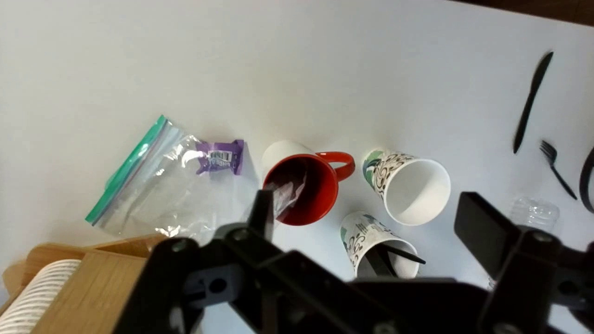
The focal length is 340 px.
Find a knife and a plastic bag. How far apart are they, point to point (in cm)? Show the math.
Knife: pixel (539, 74), depth ≈ 52.4 cm
Plastic bag: pixel (178, 193), depth ≈ 46.3 cm
Gap across the image ≈ 56.3 cm
Depth gap = 52.4 - 46.3 = 6.1 cm
Distance = sqrt(gap across the image^2 + depth gap^2) = sqrt(56.3^2 + 6.1^2) = 56.6 cm
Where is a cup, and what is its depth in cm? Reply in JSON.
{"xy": [407, 179], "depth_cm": 49.7}
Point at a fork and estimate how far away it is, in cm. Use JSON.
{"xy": [547, 149], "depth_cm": 56.2}
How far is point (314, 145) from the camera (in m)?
0.488
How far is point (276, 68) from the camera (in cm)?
44.6
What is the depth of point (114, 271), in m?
0.411
